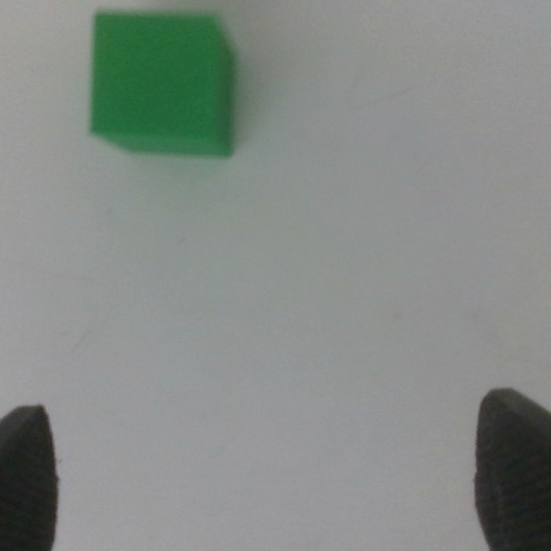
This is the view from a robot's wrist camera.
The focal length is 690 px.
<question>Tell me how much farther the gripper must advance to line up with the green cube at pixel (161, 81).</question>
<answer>17.8 cm</answer>
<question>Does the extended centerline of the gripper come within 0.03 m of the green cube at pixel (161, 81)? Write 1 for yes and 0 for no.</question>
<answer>0</answer>
